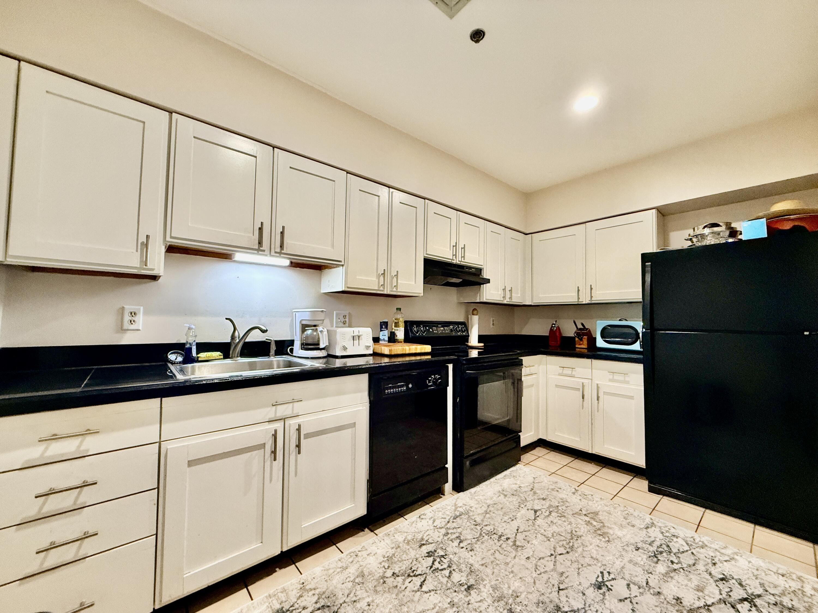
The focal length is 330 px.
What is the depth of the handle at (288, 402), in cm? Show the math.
Edge pixels: (271, 404), (302, 399)
Actual size: about 14.0 cm
Size in pixels = sqrt((302 - 271)^2 + (404 - 399)^2) = 31 px
Depth = focal length * actual size / size in pixels = 330 * 14.0 / 31 = 149.0 cm
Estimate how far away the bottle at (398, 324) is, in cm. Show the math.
Edge pixels: (397, 307), (397, 342)
Actual size: about 28.7 cm
Size in pixels = 342 - 307 = 35 px
Depth = focal length * actual size / size in pixels = 330 * 28.7 / 35 = 270.6 cm
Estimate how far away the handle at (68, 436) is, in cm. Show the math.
Edge pixels: (37, 439), (99, 430)
Actual size: about 19.9 cm
Size in pixels = sqrt((99 - 37)^2 + (439 - 430)^2) = 63 px
Depth = focal length * actual size / size in pixels = 330 * 19.9 / 63 = 104.2 cm
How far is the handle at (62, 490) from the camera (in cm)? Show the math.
Edge pixels: (35, 495), (97, 480)
Actual size: about 20.0 cm
Size in pixels = sqrt((97 - 35)^2 + (495 - 480)^2) = 64 px
Depth = focal length * actual size / size in pixels = 330 * 20.0 / 64 = 103.1 cm
